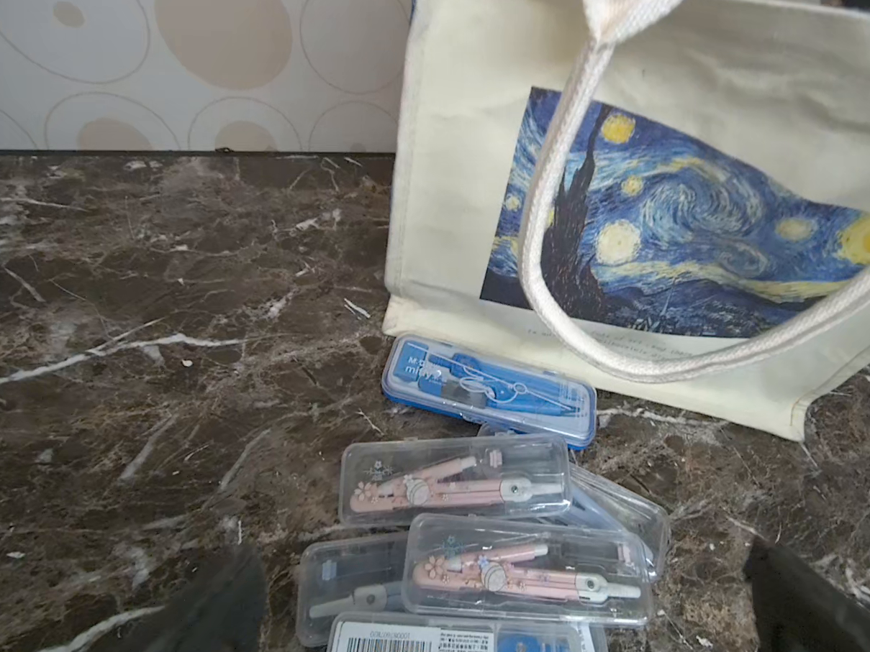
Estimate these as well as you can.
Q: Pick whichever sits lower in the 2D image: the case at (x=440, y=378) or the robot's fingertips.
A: the robot's fingertips
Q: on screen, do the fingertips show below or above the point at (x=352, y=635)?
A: above
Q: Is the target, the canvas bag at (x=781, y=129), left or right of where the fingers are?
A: right
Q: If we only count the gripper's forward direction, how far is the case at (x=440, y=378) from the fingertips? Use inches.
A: 8.8in
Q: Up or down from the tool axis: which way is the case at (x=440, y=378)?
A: down
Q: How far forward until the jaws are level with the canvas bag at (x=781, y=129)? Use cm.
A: 16.9cm
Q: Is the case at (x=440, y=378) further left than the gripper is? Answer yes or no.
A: yes
